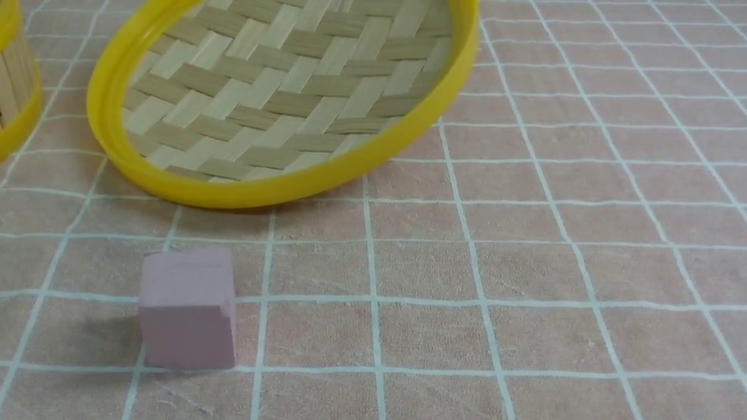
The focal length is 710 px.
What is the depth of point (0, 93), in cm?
39.9
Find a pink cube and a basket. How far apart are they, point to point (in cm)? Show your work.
Pink cube: pixel (189, 294), depth ≈ 27.1 cm
Basket: pixel (262, 95), depth ≈ 42.8 cm
Offset in the image plane ≈ 12.1 cm
Depth offset = 42.8 - 27.1 = 15.7 cm
Total distance = √(offset in the image plane² + depth offset²) = √(12.1² + 15.7²) = 19.8 cm
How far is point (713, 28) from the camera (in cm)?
54.7
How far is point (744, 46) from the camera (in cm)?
52.3
